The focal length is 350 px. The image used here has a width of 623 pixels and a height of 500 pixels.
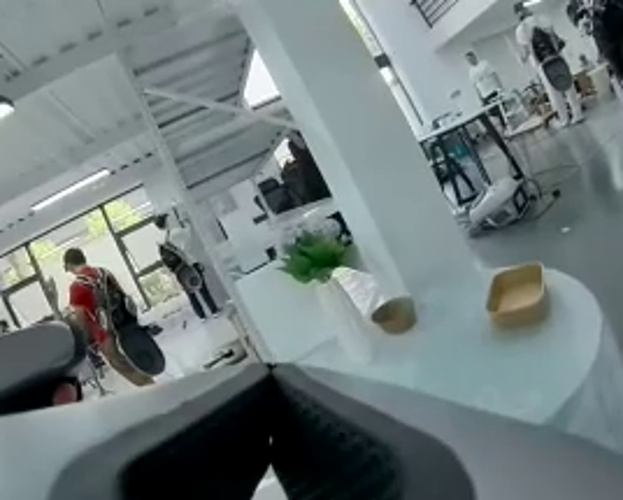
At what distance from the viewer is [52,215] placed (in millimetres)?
4221

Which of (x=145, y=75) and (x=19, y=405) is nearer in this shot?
(x=19, y=405)

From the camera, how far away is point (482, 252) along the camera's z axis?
221.4cm

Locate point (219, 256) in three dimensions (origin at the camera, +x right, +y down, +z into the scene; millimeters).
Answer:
(-294, 27, 1111)

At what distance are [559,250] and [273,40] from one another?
1742 millimetres

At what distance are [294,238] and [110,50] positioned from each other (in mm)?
2433

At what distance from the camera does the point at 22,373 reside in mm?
141

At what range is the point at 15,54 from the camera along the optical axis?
5.508 ft

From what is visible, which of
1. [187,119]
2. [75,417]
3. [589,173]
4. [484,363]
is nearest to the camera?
[75,417]

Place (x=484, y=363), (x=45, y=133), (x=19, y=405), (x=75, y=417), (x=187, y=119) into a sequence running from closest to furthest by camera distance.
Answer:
1. (x=75, y=417)
2. (x=19, y=405)
3. (x=484, y=363)
4. (x=187, y=119)
5. (x=45, y=133)

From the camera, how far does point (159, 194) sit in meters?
4.492

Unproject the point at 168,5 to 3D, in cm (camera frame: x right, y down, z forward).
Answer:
(-107.6, -185.2, 213.4)

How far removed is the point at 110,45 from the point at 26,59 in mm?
645

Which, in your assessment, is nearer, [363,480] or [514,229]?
[363,480]

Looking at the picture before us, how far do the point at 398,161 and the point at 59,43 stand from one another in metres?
2.531

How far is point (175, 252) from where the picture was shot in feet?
14.165

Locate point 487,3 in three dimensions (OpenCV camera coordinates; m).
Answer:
(3.332, -4.290, 5.127)

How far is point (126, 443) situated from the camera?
0.220ft

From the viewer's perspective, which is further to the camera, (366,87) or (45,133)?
(45,133)

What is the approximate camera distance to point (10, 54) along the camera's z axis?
1647 millimetres

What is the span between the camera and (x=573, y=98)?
3.865 m

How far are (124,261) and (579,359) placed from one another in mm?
5288

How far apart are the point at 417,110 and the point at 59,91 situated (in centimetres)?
611.3
